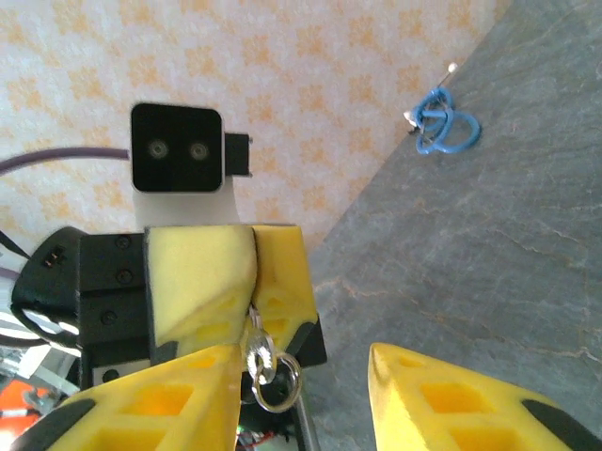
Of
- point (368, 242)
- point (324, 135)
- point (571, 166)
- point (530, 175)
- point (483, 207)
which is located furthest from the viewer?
point (324, 135)

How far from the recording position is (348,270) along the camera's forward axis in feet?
1.749

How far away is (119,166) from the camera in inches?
24.88

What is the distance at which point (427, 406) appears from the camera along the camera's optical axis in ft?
0.205

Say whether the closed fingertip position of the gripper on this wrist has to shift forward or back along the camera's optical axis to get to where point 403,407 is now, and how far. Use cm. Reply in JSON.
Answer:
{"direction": "back", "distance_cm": 3.0}

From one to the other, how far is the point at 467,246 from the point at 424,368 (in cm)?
32.7

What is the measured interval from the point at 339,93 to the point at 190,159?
0.547 metres

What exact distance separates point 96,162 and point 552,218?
655 mm

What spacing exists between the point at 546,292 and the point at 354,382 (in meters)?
0.210

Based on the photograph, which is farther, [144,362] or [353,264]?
[353,264]

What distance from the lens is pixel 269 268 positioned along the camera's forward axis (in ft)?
0.324

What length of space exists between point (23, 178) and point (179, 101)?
0.291m

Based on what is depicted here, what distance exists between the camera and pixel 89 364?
144mm

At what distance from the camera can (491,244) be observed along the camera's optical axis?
1.144ft

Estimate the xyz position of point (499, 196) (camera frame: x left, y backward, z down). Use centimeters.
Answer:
(-20.0, -37.5, -2.6)

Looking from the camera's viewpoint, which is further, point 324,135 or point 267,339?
point 324,135

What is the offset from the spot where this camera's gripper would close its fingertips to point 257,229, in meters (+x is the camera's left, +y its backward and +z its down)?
(0.013, -0.007, -0.033)

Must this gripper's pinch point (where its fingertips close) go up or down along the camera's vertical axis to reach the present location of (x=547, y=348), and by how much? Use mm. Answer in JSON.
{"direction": "down", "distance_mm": 54}

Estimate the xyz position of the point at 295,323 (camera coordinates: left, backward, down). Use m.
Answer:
(0.003, -0.114, 0.032)

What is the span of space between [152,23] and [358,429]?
63.5 centimetres

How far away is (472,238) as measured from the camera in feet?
1.222

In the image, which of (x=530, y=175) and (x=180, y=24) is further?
(x=180, y=24)

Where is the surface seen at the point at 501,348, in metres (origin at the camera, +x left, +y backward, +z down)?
(-0.153, -0.284, 0.098)

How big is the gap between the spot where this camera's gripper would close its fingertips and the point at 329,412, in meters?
0.350

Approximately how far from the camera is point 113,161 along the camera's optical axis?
2.058 ft

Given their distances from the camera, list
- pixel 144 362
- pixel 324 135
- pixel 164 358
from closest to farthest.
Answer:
pixel 164 358
pixel 144 362
pixel 324 135

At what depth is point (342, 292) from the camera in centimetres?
51.2
